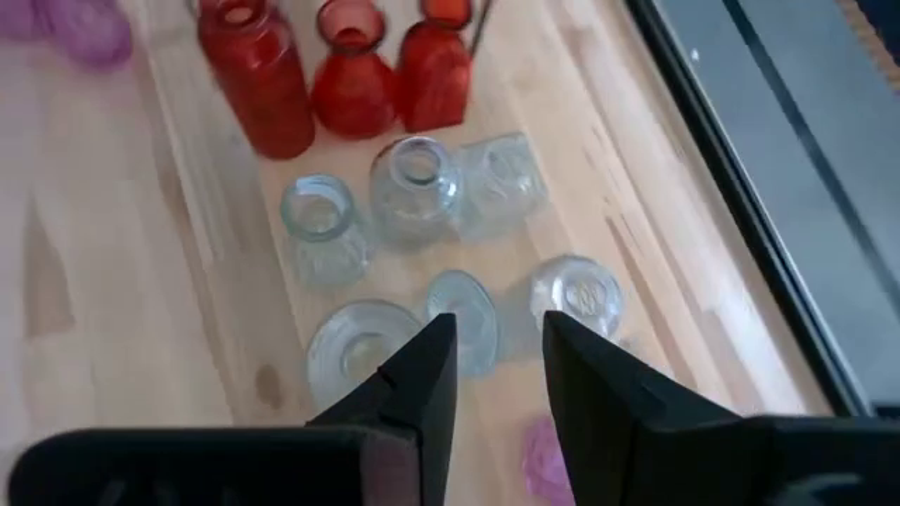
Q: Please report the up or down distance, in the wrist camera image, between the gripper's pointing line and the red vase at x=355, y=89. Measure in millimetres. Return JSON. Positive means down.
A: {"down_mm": -51}
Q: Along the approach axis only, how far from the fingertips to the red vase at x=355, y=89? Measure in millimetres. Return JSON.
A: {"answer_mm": 238}
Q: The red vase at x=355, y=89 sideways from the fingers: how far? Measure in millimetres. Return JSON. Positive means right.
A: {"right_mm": -82}
